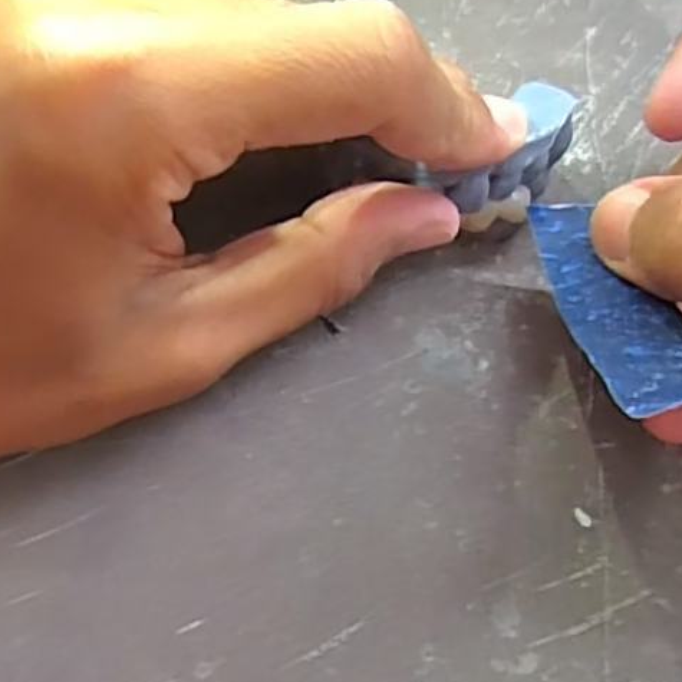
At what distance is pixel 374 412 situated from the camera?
17.4cm

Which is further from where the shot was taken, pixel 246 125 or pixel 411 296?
pixel 411 296

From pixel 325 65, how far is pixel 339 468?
0.082 meters

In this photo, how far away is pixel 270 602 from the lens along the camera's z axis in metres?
0.160

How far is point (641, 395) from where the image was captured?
12.7 centimetres

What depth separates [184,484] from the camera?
169mm

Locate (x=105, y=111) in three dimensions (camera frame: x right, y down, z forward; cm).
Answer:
(-2.9, -2.9, 10.7)

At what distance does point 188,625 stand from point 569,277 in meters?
0.096

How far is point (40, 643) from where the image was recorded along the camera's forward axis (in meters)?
0.158

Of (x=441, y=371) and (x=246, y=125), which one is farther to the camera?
(x=441, y=371)

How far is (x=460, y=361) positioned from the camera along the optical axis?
17.7 cm

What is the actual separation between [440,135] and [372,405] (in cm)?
5.9

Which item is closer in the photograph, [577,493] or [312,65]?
[312,65]

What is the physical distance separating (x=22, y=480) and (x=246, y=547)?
46 millimetres

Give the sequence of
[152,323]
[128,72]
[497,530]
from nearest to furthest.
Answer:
[128,72] → [152,323] → [497,530]

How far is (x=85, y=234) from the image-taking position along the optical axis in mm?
119

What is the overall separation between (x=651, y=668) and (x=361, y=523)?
0.060 m

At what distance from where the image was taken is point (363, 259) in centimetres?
15.4

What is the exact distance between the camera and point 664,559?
6.43 inches

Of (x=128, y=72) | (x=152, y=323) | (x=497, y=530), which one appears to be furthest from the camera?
(x=497, y=530)

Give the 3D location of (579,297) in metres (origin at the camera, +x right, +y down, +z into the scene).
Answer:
(0.043, -0.008, 0.154)

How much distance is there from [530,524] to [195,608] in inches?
2.61

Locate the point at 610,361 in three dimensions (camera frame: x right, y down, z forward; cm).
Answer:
(4.3, 0.3, 13.6)
